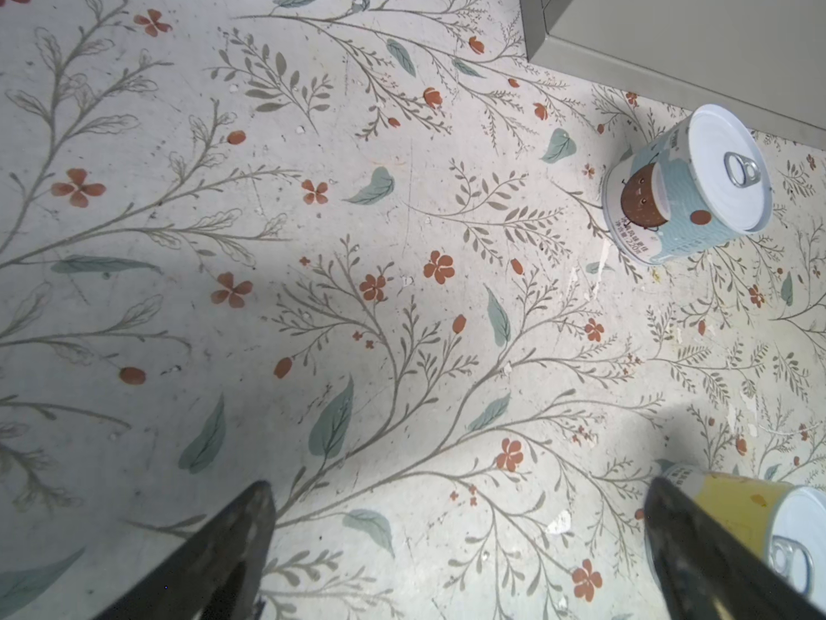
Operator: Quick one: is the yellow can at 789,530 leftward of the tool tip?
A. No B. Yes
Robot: A.
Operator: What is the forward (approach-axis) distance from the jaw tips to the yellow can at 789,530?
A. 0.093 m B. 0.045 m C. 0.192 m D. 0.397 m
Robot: B.
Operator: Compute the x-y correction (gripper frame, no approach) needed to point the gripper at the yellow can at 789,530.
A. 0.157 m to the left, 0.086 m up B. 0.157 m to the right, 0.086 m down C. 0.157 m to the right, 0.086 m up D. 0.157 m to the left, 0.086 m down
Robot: B.
